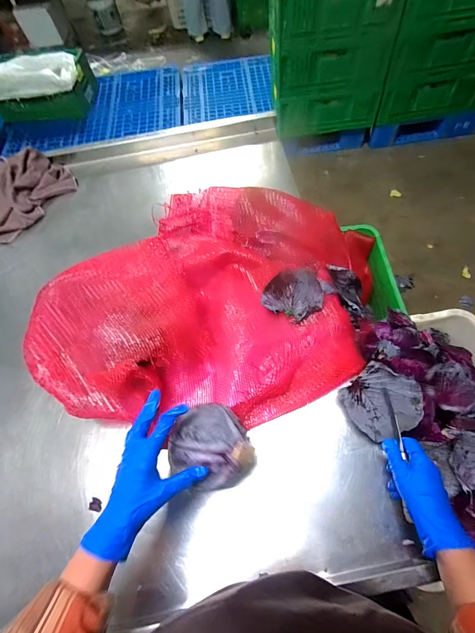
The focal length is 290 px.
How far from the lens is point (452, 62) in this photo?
5.010 ft

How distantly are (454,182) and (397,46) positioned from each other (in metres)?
0.722

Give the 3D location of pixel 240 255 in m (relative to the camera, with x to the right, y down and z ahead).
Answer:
(0.012, -0.116, 0.600)

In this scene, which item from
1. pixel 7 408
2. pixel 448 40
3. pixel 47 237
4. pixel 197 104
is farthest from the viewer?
pixel 197 104

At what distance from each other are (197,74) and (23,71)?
1.110 meters

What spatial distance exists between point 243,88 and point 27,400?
7.891ft

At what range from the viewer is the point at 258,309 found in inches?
22.75

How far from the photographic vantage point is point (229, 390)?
0.515 meters

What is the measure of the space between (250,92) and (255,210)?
6.490ft

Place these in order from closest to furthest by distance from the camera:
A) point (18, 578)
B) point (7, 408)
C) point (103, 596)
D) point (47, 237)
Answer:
1. point (103, 596)
2. point (18, 578)
3. point (7, 408)
4. point (47, 237)

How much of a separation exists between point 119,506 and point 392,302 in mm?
1122

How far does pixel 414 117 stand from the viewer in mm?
1760

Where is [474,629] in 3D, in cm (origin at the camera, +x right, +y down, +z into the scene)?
(23.7, 31.2, 24.0)

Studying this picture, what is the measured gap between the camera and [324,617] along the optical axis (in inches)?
7.94

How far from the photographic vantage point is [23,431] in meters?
0.564

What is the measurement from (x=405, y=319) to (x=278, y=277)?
0.403 m

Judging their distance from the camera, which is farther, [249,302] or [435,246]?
[435,246]

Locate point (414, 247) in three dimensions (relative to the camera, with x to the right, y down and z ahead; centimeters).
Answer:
(98.6, -37.2, 156.5)

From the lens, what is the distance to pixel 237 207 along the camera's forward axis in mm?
688

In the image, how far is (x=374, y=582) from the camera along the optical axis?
1.156ft

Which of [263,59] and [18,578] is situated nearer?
[18,578]

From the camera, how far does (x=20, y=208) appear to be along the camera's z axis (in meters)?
0.860

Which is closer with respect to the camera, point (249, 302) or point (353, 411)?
point (353, 411)
